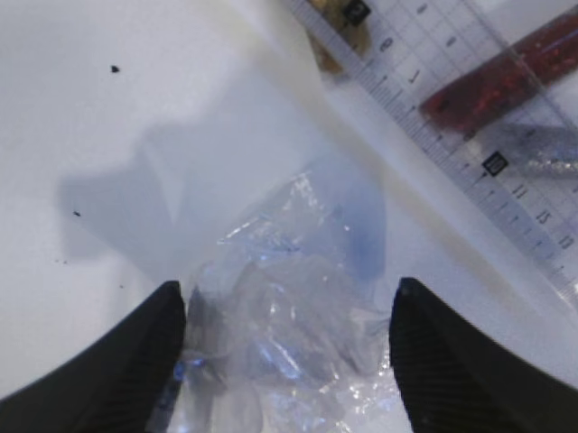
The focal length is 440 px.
In the gripper frame, the vertical correction needed to align with the red glitter glue tube at (507, 72) is 56 mm up.
Ignoring sideways offset, the red glitter glue tube at (507, 72) is ahead of the fingertips along the gripper's axis by 11 mm.
Laterally, the red glitter glue tube at (507, 72) lies away from the gripper tips by 54 mm to the right.
